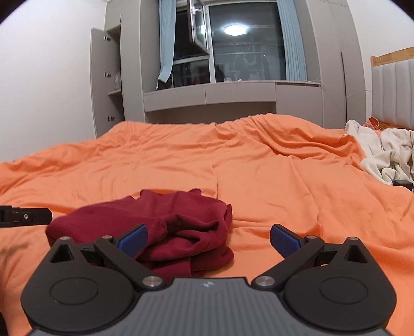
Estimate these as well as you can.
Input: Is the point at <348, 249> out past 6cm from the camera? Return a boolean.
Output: true
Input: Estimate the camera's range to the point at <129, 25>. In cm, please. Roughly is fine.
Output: 158cm
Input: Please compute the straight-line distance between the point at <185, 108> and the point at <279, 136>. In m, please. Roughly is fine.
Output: 1.41m
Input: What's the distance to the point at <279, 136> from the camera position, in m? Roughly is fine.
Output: 0.81m
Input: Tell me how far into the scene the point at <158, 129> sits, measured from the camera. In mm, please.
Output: 1281mm
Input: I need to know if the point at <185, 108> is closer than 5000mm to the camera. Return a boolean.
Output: true
